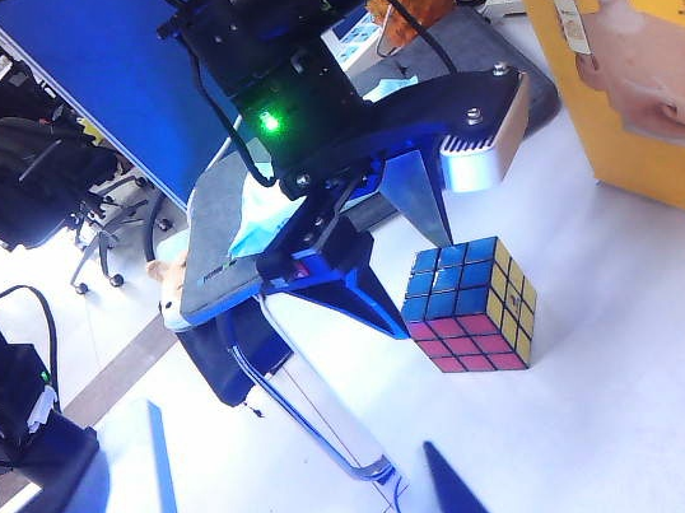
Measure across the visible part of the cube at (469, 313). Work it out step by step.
Actual size ≈ 7.8 cm
Endpoints: (466, 243), (472, 371)
Size in pixels = sqrt((472 - 466)^2 + (371 - 243)^2) = 128 px
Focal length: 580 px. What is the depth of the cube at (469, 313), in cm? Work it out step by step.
Distance = focal length * actual size / size in pixels = 580 * 7.8 / 128 = 35.3 cm
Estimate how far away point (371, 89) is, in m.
0.68
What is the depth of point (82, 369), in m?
2.68
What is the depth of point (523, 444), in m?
0.31
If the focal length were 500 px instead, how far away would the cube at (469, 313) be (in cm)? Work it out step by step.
Distance = focal length * actual size / size in pixels = 500 * 7.8 / 128 = 30.5 cm
